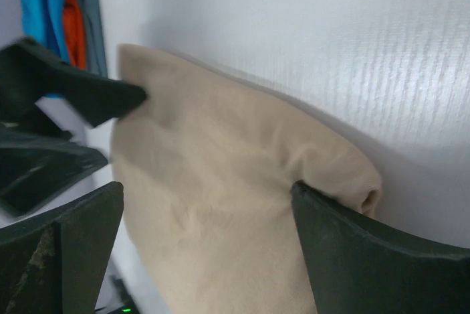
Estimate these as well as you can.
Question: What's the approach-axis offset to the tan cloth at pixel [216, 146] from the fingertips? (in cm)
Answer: 4.2

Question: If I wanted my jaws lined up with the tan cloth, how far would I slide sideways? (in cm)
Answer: 0.4 right

